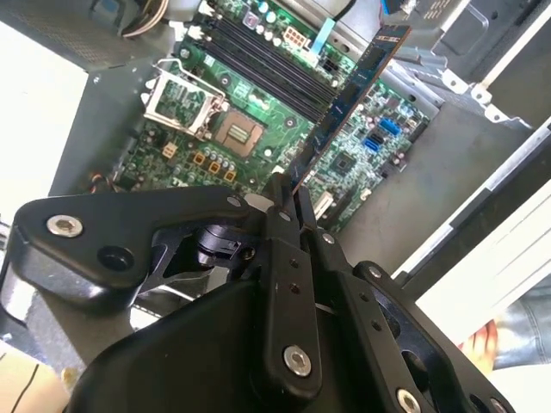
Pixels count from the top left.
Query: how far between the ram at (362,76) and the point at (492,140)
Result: about 176mm
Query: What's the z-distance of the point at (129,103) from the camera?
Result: about 295mm
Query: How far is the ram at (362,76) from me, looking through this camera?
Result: about 142mm
